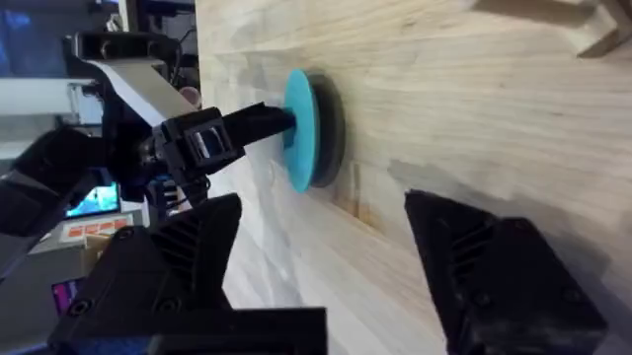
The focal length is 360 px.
> Based on this photo, what's the distance between the spot at 283,93 and the spot located at 301,129? Give it in cm. A rough figure will do. Just the number.
8
> I want to know how far the spot at 173,167 is from the spot at 51,49. Give it in cm. A rough figure will do. Just the number.
519
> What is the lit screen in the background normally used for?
It is normally used for displaying images or information.
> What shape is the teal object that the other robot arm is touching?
Round and flat, like a disc.
> Which is closest to the camera between the spot at 396,242 and the spot at 173,167?
spot at 396,242
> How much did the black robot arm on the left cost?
I can't tell what the robot arm cost from the photo.
> What distance is the spot located at 301,129 from the camera at? Give it in cm. A rough figure will do. Just the number.
34
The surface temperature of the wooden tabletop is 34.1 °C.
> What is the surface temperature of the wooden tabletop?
The surface temperature of the wooden tabletop is 34.1 °C.
